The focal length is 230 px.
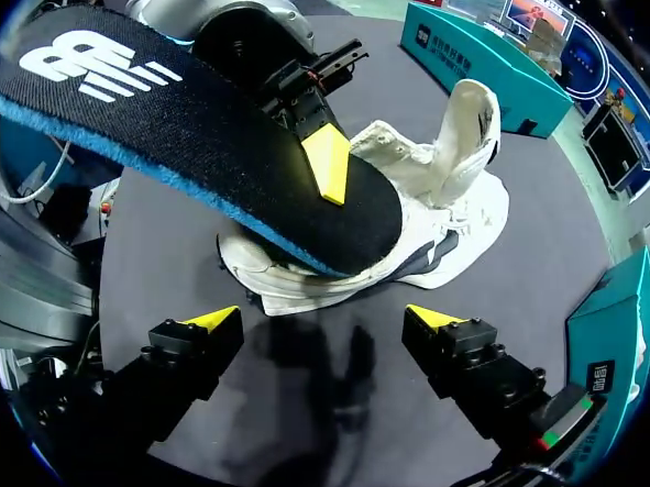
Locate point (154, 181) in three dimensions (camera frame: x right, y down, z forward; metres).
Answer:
(-0.235, -0.080, 0.251)

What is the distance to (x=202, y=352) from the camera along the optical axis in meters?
0.071

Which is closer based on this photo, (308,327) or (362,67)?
(308,327)

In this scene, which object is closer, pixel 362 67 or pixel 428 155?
pixel 428 155

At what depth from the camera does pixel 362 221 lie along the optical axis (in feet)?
0.437

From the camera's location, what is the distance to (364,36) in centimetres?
44.8

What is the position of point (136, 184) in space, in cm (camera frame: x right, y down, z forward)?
(-27.3, -8.0, 24.9)

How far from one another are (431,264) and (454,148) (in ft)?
0.292

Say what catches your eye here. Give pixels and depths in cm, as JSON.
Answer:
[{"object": "flat foam insole", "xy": [219, 139], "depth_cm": 6.8}]

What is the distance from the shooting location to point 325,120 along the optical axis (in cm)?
11.5

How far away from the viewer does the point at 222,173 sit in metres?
0.067

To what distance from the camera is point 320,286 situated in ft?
0.456

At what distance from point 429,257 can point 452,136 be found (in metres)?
0.090

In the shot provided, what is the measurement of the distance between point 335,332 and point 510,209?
28.8 cm

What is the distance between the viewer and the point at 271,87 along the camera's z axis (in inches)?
5.41

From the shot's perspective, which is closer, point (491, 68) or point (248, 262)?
point (248, 262)

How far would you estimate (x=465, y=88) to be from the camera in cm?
10.1

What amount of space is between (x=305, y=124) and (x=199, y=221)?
0.173 metres
